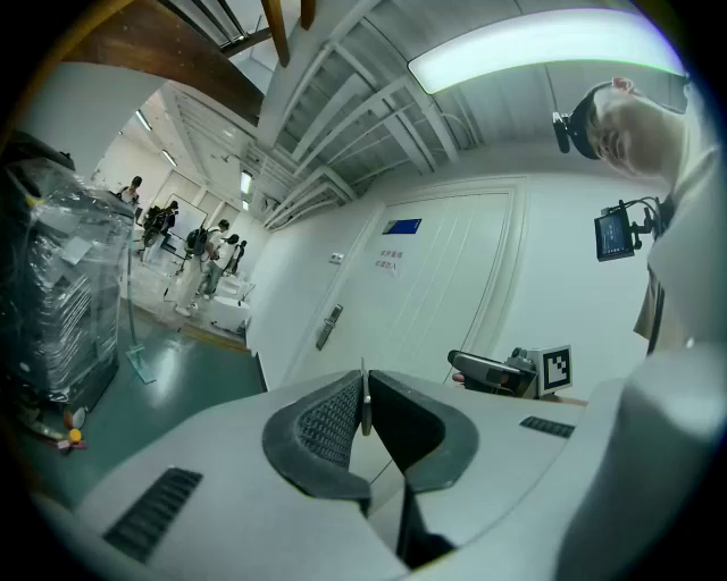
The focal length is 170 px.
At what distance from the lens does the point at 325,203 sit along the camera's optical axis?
6.971 feet

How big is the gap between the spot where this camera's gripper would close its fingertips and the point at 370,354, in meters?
0.77

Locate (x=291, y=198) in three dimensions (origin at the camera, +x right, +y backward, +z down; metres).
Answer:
(-1.119, -2.452, -1.452)

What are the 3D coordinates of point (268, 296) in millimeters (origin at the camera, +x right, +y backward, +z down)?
(-1489, -2564, 129)

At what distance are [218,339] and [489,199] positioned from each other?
3.17 m

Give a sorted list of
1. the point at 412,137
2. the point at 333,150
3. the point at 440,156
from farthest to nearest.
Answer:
the point at 333,150, the point at 440,156, the point at 412,137

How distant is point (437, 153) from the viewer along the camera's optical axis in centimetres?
103.1

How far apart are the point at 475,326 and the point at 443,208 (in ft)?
2.29

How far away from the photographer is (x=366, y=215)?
1.47 metres

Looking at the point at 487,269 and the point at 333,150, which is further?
the point at 333,150

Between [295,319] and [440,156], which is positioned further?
[295,319]

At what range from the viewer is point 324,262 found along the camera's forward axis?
1.62 metres

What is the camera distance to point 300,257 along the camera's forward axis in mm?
2218

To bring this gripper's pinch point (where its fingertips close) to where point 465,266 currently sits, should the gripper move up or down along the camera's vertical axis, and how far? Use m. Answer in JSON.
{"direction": "up", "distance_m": 0.153}

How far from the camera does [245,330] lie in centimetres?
283.1

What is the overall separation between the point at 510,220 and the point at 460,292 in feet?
1.33

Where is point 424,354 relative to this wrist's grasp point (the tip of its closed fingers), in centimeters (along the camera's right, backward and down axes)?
(24.7, -54.3, 21.6)

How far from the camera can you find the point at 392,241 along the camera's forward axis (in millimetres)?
1080

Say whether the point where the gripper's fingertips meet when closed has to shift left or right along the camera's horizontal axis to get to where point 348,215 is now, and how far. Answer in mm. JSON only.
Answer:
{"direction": "left", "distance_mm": 152}

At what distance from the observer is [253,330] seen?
95.77 inches

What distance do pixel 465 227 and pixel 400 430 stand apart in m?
0.92

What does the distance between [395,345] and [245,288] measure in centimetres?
412.4

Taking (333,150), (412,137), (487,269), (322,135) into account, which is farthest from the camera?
(333,150)

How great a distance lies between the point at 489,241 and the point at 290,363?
152.7cm

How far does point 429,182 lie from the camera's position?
1073mm

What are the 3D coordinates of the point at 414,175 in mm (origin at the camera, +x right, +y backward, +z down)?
(436, -1248, -946)

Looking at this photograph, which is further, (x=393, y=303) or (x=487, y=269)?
(x=393, y=303)
